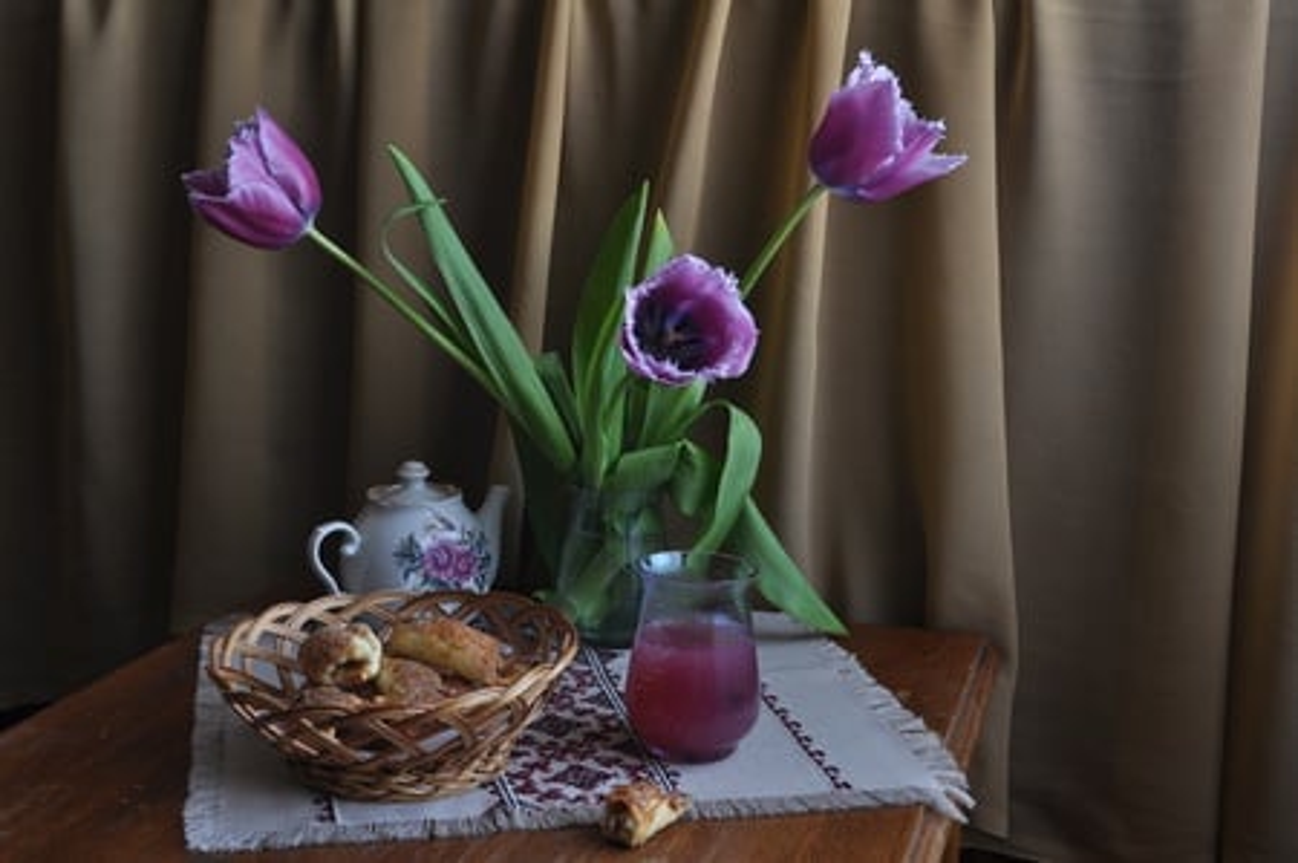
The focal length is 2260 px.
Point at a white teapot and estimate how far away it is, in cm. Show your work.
Pixel: (413, 538)
Endpoints: (307, 555), (500, 523)
Size in pixels = √((500 − 307)² + (555 − 523)²) = 196 px
Real size ≈ 13.1 cm
Distance = focal length × real size / size in pixels = 2260 × 13.1 / 196 = 151.1 cm
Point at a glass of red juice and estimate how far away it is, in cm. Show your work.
Pixel: (693, 656)
Endpoints: (690, 760), (696, 552)
Size in pixels = √((696 − 690)² + (760 − 552)²) = 208 px
Real size ≈ 12.0 cm
Distance = focal length × real size / size in pixels = 2260 × 12.0 / 208 = 130.4 cm
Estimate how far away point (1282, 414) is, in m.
1.536
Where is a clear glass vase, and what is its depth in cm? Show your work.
Pixel: (607, 561)
Endpoints: (589, 642), (621, 492)
Size in pixels = √((621 − 589)² + (642 − 492)²) = 153 px
Real size ≈ 10.1 cm
Distance = focal length × real size / size in pixels = 2260 × 10.1 / 153 = 149.2 cm
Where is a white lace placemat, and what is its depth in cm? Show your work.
Pixel: (601, 754)
Endpoints: (186, 806), (930, 731)
Size in pixels = √((930 − 186)² + (806 − 731)²) = 748 px
Real size ≈ 43.7 cm
Distance = focal length × real size / size in pixels = 2260 × 43.7 / 748 = 132.0 cm
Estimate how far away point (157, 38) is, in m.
1.728
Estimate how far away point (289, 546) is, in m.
1.761
